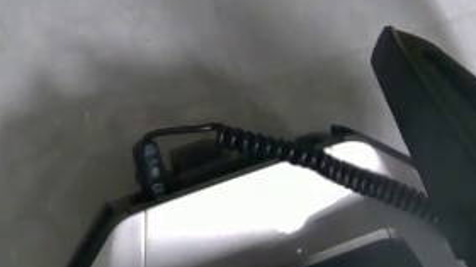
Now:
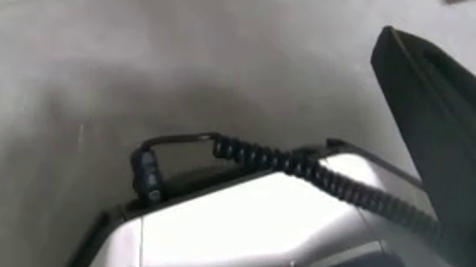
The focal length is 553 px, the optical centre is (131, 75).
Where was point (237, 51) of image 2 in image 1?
hidden
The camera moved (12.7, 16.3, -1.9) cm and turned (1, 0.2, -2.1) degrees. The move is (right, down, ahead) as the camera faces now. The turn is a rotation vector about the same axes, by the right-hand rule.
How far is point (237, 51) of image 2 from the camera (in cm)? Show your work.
Same point in image 1: hidden, so can't triangulate
Depth by eye ≈ 74.0 cm
